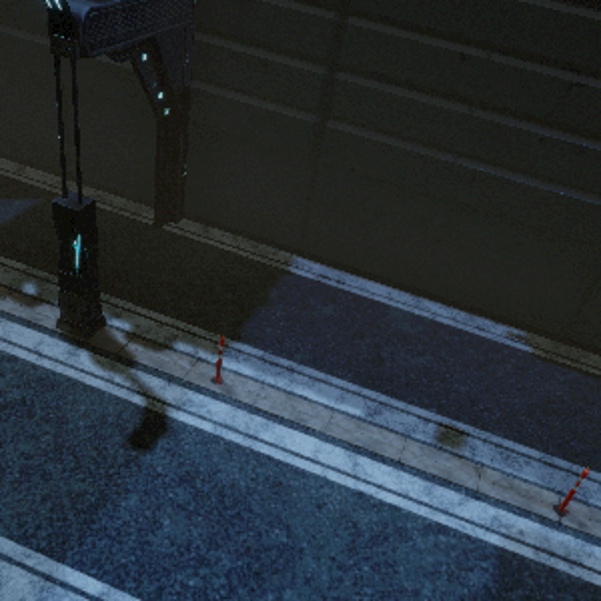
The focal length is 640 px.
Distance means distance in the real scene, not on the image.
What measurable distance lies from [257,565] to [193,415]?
2756mm

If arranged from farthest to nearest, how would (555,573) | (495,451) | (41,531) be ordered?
(495,451), (555,573), (41,531)

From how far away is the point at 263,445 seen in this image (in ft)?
31.8

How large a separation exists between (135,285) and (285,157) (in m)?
4.11

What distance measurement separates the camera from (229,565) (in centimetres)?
795

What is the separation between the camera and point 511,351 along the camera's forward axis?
42.1ft

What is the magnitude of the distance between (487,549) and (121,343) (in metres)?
6.73

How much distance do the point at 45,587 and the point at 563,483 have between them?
7733mm

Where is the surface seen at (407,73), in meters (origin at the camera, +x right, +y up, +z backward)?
(1.91, 4.03, -11.76)

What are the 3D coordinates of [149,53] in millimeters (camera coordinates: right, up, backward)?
(-2723, 4400, -11753)

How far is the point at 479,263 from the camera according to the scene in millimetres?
13299

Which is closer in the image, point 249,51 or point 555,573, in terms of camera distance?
point 555,573

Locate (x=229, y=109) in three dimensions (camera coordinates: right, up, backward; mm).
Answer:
(-1455, 3842, -13251)

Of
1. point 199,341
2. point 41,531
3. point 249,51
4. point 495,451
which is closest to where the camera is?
point 41,531

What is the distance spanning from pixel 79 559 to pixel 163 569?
3.39 ft

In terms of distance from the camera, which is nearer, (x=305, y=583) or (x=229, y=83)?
(x=305, y=583)

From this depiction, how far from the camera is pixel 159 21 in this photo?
11.4m

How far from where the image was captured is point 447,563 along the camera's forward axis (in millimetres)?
8511

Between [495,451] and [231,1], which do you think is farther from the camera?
[231,1]

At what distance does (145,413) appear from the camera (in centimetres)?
983

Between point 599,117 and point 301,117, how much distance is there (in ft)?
17.6

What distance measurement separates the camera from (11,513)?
26.4 feet

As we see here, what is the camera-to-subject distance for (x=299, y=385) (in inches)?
432
